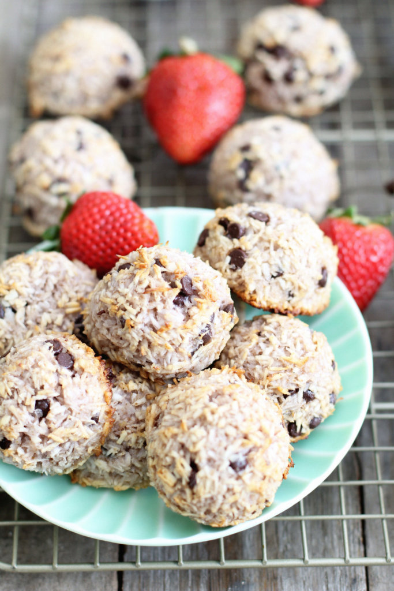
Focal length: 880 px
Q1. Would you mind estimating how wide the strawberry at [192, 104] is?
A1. roughly 4.0 centimeters

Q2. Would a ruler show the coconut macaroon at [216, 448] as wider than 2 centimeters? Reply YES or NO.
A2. YES.

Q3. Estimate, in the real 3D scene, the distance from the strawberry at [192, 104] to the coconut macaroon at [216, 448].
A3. Best guess: 16.9 centimeters.

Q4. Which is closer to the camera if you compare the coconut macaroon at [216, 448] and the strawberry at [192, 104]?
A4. The closer one is the coconut macaroon.

